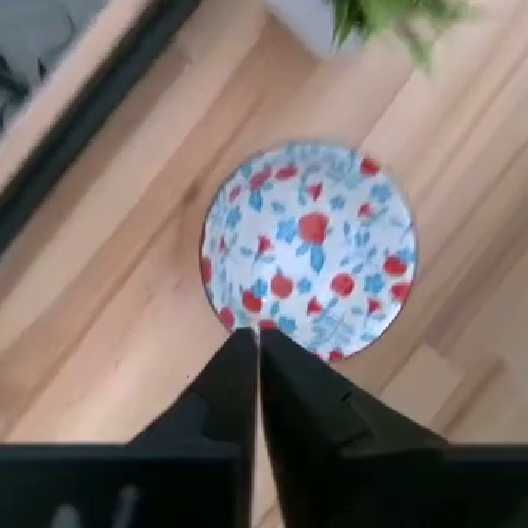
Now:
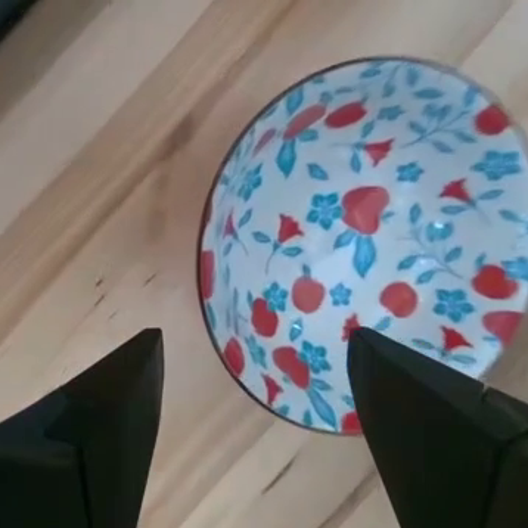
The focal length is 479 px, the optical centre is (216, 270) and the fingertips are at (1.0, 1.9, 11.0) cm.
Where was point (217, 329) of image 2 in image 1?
[216, 303]
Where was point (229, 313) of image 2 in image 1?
[225, 296]
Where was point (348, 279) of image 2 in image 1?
[309, 275]
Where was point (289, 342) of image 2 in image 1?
[270, 317]
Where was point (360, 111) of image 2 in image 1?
[294, 169]
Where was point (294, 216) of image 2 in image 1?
[267, 236]
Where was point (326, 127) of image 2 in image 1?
[277, 180]
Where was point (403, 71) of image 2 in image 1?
[308, 148]
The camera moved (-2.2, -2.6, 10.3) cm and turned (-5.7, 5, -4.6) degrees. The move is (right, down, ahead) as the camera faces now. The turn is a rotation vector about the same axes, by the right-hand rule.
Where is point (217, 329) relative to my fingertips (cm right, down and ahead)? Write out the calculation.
In image 1: (216, 303)
Lens distortion: small
With the camera's turn undone = (216, 303) rotated by (5.7, -5, 4.6) degrees = (173, 254)
Disparity in y = 254 − 329 = -75 px
Pixels from centre = 254 − 270 = -16 px
Depth = (focal length × move down − pixels from centre × move ahead) ÷ disparity = (479 × (-2.6) − (-16) × 10.3) ÷ (-75) = (-1245.4 − (-164.8)) ÷ (-75) = -1080.6 ÷ (-75) = 14.4 cm
Right of the camera = (x − centre x) × depth ÷ focal length = (217 − 216) × 14.4 ÷ 479 = 0.0 cm
Down from the camera = (y − centre y) × depth ÷ focal length = (329 − 270) × 14.4 ÷ 479 = 1.8 cm
From the fingertips = (right, down, depth) − fingertips = (0.0, 1.8, 14.4) − (1.0, 1.9, 11.0) = (-1.0, -0.1, 3.4) cm
Between the fingers? no
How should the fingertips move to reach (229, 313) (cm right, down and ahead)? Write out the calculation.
In image 1: (225, 296)
Lens distortion: small
With the camera's turn undone = (225, 296) rotated by (5.7, -5, 4.6) degrees = (183, 247)
Disparity in y = 247 − 313 = -66 px
Pixels from centre = 247 − 270 = -23 px
Depth = (focal length × move down − pixels from centre × move ahead) ÷ disparity = (479 × (-2.6) − (-23) × 10.3) ÷ (-66) = (-1245.4 − (-236.9)) ÷ (-66) = -1008.5 ÷ (-66) = 15.3 cm
Right of the camera = (x − centre x) × depth ÷ focal length = (229 − 216) × 15.3 ÷ 479 = 0.4 cm
Down from the camera = (y − centre y) × depth ÷ focal length = (313 − 270) × 15.3 ÷ 479 = 1.4 cm
From the fingertips = (right, down, depth) − fingertips = (0.4, 1.4, 15.3) − (1.0, 1.9, 11.0) = (-0.6, -0.5, 4.3) cm
Between the fingers? no
